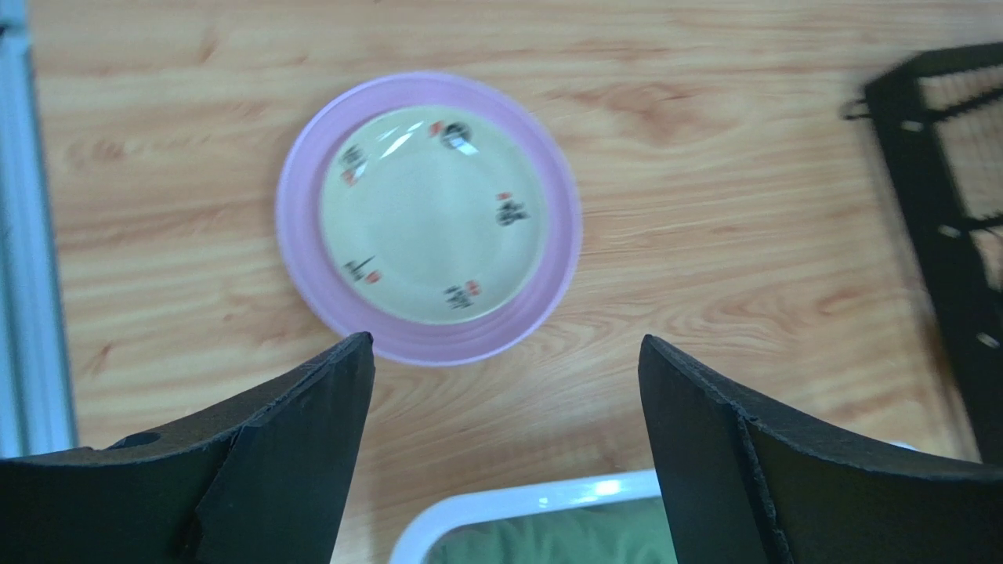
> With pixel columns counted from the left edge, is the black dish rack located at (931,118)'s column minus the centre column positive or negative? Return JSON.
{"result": "positive"}
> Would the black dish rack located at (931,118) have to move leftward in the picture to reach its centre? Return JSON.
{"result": "yes"}
